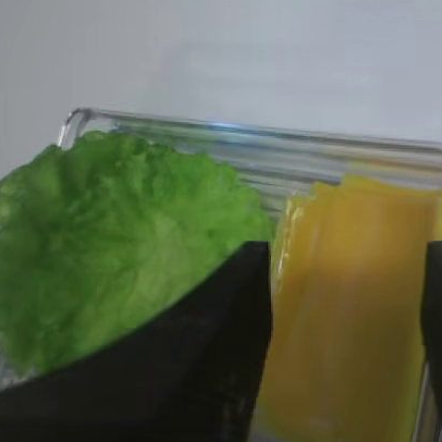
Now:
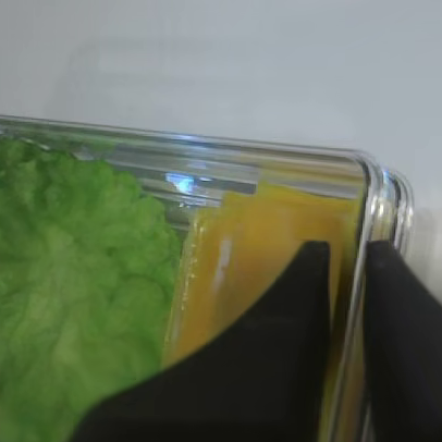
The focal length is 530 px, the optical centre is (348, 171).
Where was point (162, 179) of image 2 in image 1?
[258, 170]
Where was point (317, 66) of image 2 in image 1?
[395, 70]
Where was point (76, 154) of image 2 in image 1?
[178, 148]
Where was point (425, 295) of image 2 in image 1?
on the gripper
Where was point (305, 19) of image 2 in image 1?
[384, 26]
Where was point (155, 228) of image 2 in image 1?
[250, 213]
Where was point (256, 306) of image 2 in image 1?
on the gripper
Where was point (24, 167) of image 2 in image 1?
[135, 159]
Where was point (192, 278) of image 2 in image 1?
[285, 258]
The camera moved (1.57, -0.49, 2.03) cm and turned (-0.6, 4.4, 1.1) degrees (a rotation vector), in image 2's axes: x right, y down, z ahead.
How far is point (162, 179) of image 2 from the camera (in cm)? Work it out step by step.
In image 1: (258, 170)
Lens distortion: small
With the camera's turn undone = (258, 170) rotated by (0.6, -4.4, -1.1) degrees = (215, 167)
Disparity in x = 215 - 162 = 53 px
Pixels from centre = 215 - 348 = -133 px
Depth = (focal length * move right - pixels from centre * move ahead) / disparity = (530 * 1.57 - (-133) * 2.03) / 53 = (832.1 - (-269.99)) / 53 = 1102.09 / 53 = 20.8 cm
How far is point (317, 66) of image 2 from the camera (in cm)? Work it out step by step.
In image 1: (395, 70)
Lens distortion: small
With the camera's turn undone = (395, 70) rotated by (0.6, -4.4, -1.1) degrees = (352, 64)
Disparity in x = 352 - 317 = 35 px
Pixels from centre = 352 - 348 = 4 px
Depth = (focal length * move right - pixels from centre * move ahead) / disparity = (530 * 1.57 - 4 * 2.03) / 35 = (832.1 - 8.12) / 35 = 823.98 / 35 = 23.5 cm
